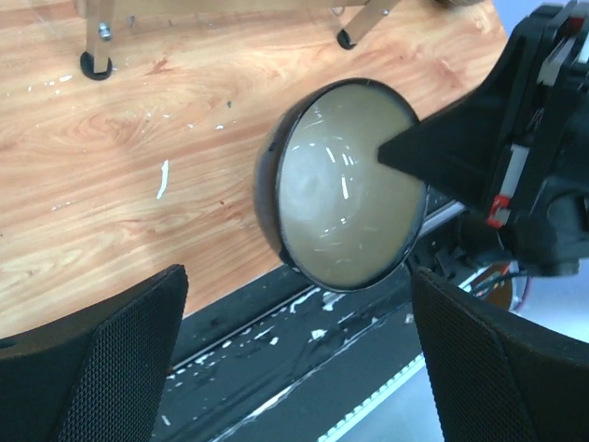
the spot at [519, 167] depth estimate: 19.4 cm
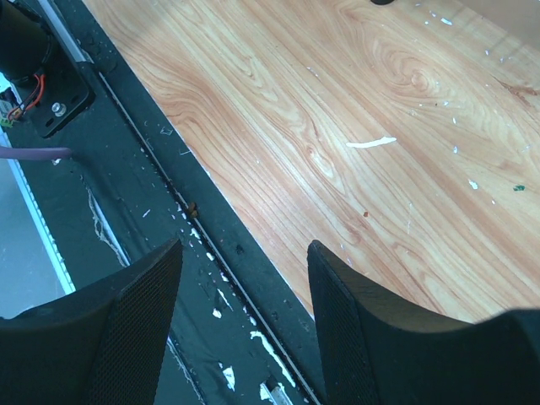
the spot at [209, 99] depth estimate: 31.2 cm
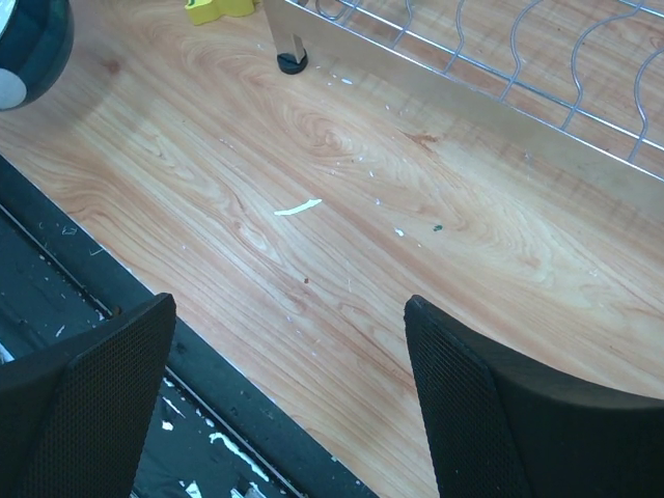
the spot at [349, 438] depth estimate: 26.9 cm
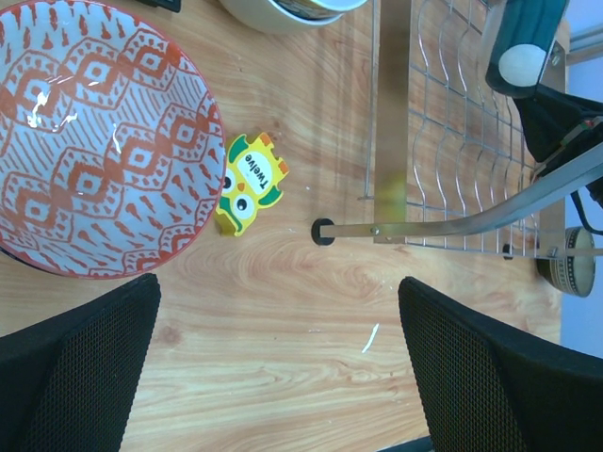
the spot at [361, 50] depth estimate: 39.3 cm
